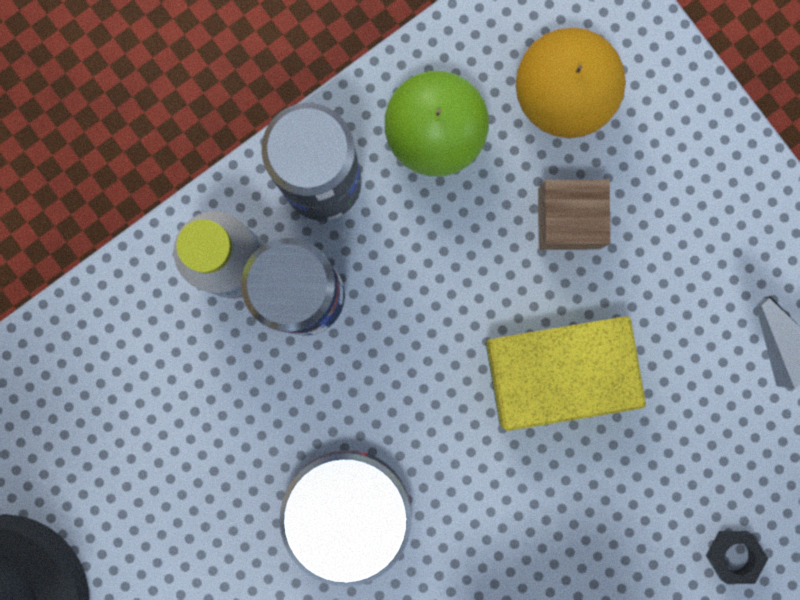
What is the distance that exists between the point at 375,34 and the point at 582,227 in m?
0.883

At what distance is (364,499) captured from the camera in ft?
2.481

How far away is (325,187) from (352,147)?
0.028m

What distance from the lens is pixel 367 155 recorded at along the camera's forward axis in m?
0.802

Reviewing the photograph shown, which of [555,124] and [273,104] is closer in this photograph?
[555,124]

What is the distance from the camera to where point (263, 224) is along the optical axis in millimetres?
800

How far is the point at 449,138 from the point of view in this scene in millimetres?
742

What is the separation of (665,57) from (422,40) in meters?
0.166

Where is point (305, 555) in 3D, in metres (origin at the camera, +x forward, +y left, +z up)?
(0.755, 0.060, -0.163)

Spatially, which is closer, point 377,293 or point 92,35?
point 377,293

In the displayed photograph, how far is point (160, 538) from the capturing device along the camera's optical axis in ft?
2.591

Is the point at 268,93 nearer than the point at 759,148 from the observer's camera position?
No

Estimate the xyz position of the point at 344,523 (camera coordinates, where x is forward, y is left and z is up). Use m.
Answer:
(0.756, 0.036, -0.143)

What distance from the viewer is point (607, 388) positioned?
2.481 ft

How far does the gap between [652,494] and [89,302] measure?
40.0 cm

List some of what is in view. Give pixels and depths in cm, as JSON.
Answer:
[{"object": "nut", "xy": [751, 564], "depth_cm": 77.9}, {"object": "can", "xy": [313, 160], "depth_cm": 66.7}]

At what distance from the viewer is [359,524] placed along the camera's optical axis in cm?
75.6

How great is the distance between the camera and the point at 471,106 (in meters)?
0.746
